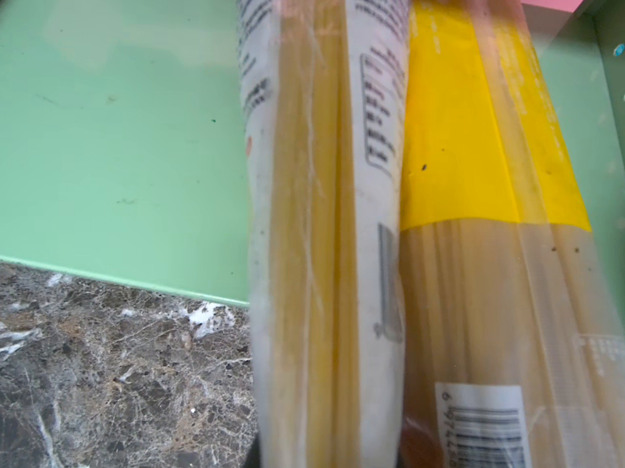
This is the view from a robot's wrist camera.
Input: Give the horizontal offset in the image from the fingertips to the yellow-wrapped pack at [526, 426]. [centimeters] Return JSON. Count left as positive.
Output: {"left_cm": -5.6}
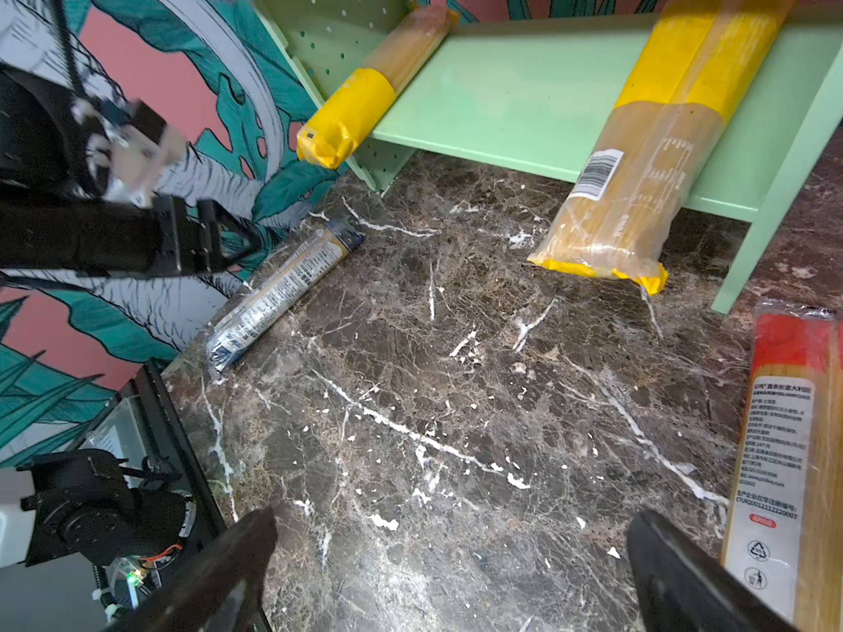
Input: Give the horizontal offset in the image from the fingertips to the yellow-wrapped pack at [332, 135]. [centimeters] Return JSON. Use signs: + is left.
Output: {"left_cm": 12.8}
